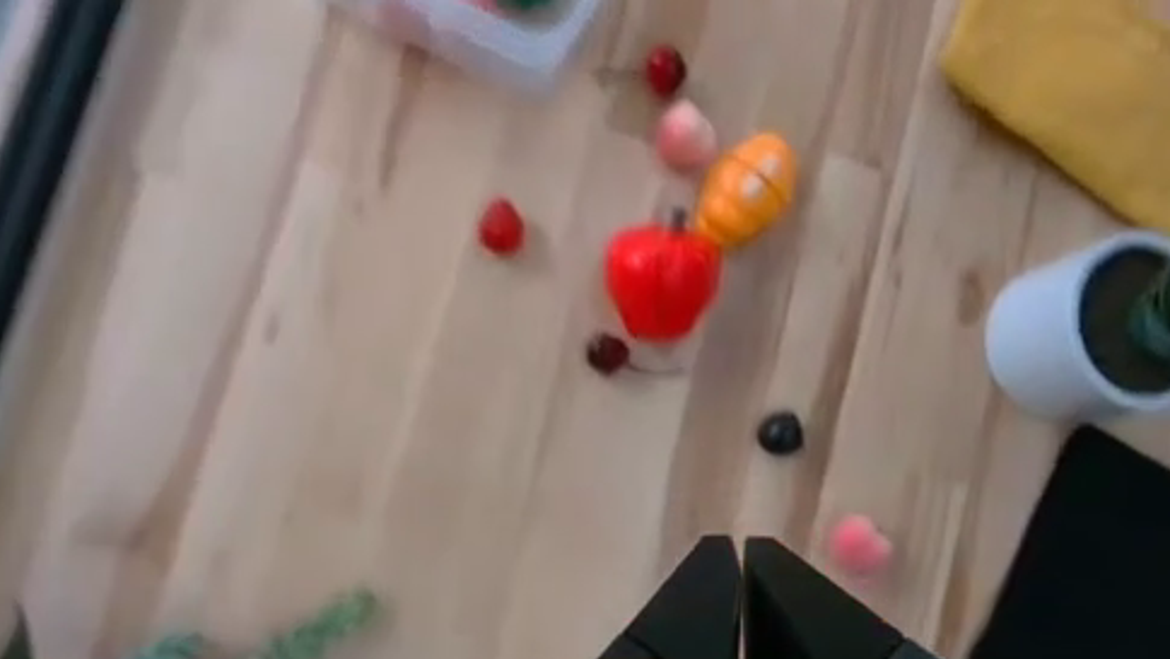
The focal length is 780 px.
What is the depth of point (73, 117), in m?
0.365
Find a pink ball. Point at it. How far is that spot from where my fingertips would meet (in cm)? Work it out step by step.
Where the fingertips would meet: pixel (752, 577), depth ≈ 11.0 cm
Pink ball: pixel (860, 546), depth ≈ 41.7 cm
Forward = object depth − fingertip depth = 41.7 − 11.0 = 30.7 cm
Right of the fingertips ≈ 8.6 cm
Down from the fingertips ≈ 3.7 cm
Distance = √(forward² + right² + down²) = √(30.7² + 8.6² + 3.7²) = 32.1 cm
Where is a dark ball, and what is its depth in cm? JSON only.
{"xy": [780, 433], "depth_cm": 41.5}
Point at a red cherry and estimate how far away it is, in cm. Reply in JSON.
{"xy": [500, 228], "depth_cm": 39.2}
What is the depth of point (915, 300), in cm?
45.6
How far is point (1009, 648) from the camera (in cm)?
45.2
